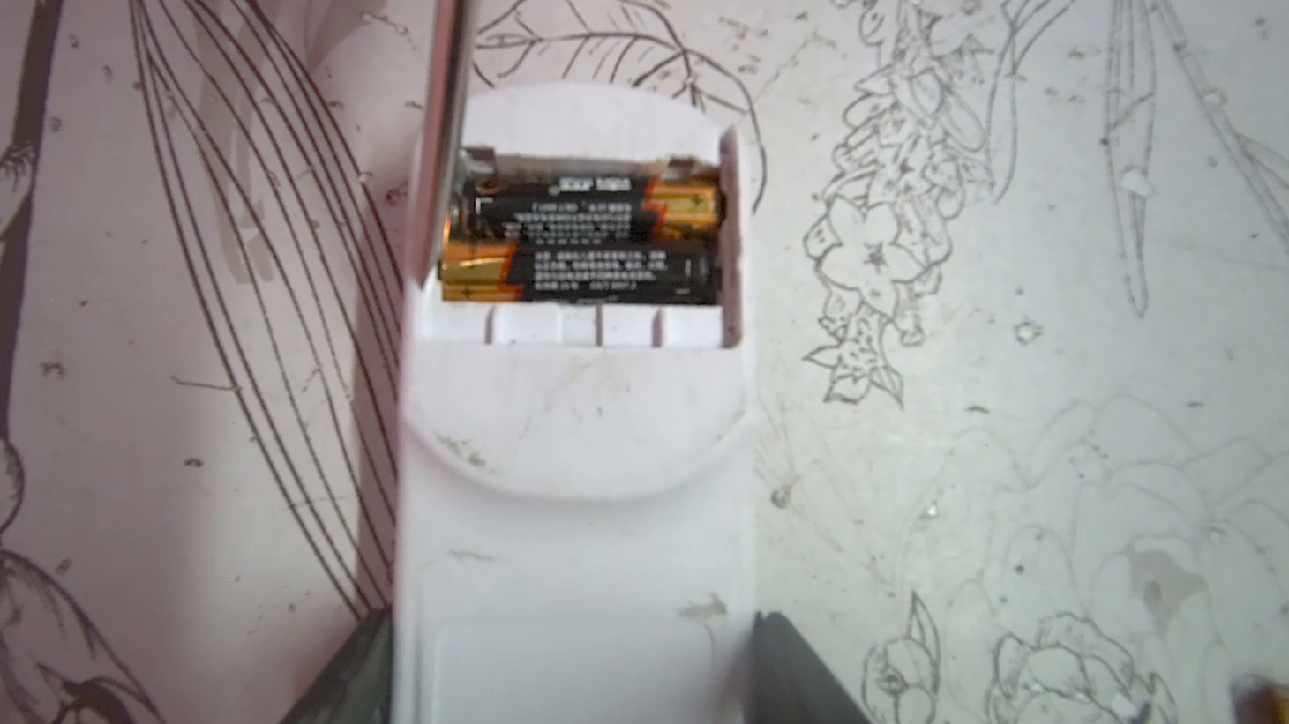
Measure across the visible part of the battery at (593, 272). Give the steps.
True span ~ 4.4 cm
Edge pixels: (438, 272), (714, 272)
Span in the image = 714 - 438 = 276 px
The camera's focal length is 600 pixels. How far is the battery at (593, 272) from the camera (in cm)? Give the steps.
Distance from the camera = focal length * true span / span in the image = 600 * 4.4 / 276 = 9.6 cm
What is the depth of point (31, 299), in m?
0.11
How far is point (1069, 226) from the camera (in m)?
0.11
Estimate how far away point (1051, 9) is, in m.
0.12
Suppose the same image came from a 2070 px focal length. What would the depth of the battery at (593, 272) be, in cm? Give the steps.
Distance from the camera = focal length * true span / span in the image = 2070 * 4.4 / 276 = 33.0 cm
